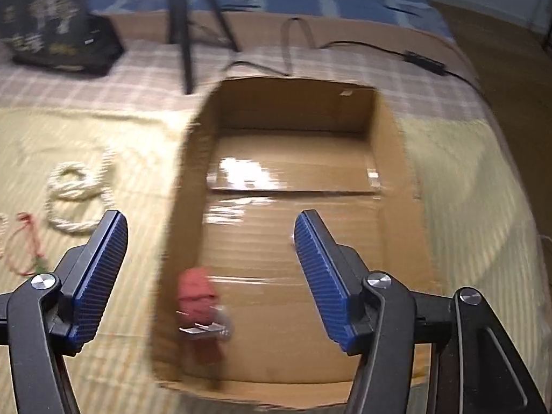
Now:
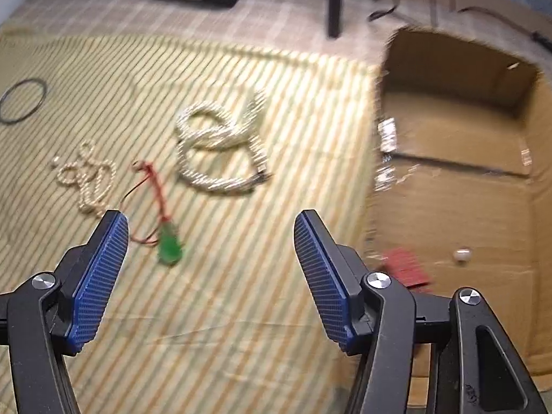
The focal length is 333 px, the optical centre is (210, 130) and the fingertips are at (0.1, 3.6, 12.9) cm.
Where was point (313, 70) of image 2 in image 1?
[160, 126]
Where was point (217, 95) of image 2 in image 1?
[82, 154]
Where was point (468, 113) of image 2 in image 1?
[310, 144]
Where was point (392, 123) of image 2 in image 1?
[226, 164]
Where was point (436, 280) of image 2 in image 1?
[262, 296]
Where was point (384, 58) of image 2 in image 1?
[199, 110]
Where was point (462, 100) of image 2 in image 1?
[304, 132]
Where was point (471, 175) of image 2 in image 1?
[310, 200]
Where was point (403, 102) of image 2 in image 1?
[238, 144]
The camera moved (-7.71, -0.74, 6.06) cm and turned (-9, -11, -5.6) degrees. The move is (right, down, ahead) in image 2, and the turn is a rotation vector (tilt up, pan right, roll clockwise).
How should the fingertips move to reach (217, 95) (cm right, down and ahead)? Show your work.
Match in image 1: (82, 154)
Lens distortion: too large to triangulate
Depth ~ 29.9 cm
Right of the camera = (x - centre x) * depth / focal length = (217 - 210) * 29.9 / 333 = 0.6 cm
Down from the camera = (y - centre y) * depth / focal length = (95 - 130) * 29.9 / 333 = -3.1 cm
Offset = (right, down, depth) - fingertips = (0.6, -3.1, 29.9) - (0.1, 3.6, 12.9) = (0.5, -6.7, 17.0) cm
Would the fingertips close on that exact spot? no
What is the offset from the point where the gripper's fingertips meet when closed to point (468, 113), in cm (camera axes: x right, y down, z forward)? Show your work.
Match in image 1: (310, 144)
Lens distortion: too large to triangulate
Depth ~ 23.2 cm
Right of the camera ~ 23.2 cm
Down from the camera ~ -1.5 cm
Offset = (right, down, depth) - fingertips = (23.2, -1.5, 23.2) - (0.1, 3.6, 12.9) = (23.1, -5.1, 10.3) cm
Would the fingertips close on that exact spot? no
